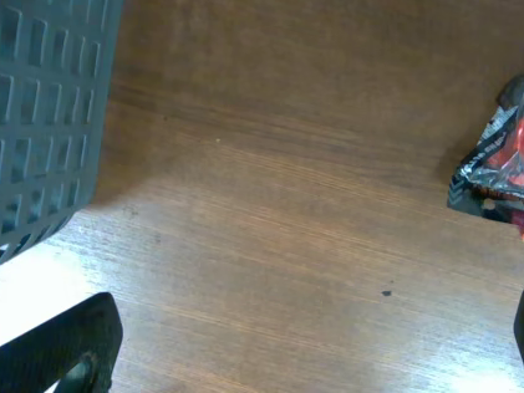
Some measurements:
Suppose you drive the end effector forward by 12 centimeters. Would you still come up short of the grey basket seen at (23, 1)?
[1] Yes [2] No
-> 1
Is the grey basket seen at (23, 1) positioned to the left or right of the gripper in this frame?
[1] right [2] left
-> 2
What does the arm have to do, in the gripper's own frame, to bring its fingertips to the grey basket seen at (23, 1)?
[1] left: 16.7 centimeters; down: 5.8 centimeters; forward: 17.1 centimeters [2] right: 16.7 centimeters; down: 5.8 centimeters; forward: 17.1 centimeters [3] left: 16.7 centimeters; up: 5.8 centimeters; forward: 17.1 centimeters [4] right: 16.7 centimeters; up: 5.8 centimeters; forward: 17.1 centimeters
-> 3
